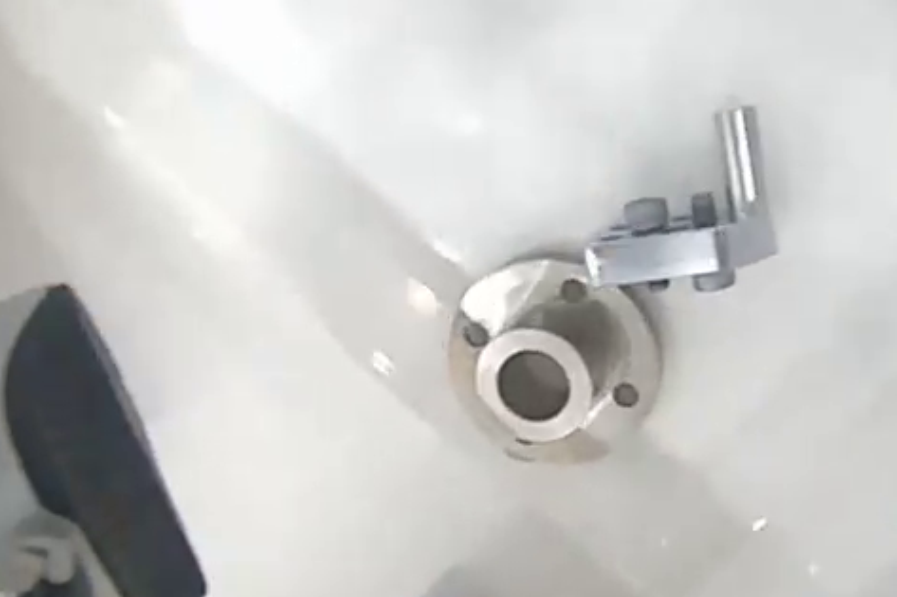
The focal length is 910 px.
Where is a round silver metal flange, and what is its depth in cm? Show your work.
Location: (558, 362)
Endpoints: (448, 359), (659, 359)
Size in the image = 659 - 448 = 211 px
True size ≈ 5.4 cm
Distance from the camera = focal length * true size / size in the image = 910 * 5.4 / 211 = 23.3 cm
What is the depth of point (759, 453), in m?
0.231
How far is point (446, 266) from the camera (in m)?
0.240
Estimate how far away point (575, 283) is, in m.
0.225
